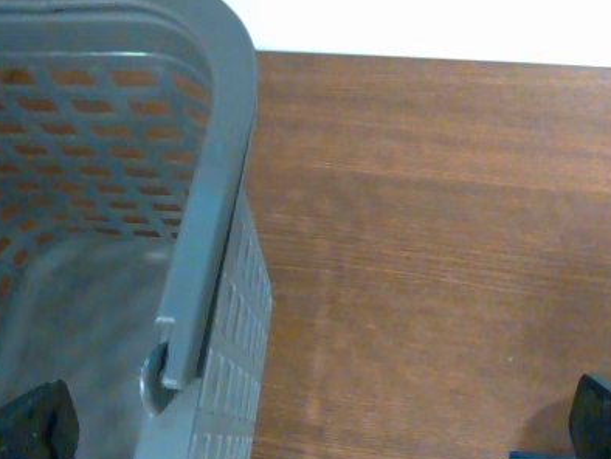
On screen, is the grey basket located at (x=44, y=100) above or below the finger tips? above
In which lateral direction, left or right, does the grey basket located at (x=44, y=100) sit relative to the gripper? left
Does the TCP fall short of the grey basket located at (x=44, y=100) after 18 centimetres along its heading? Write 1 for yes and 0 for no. 1
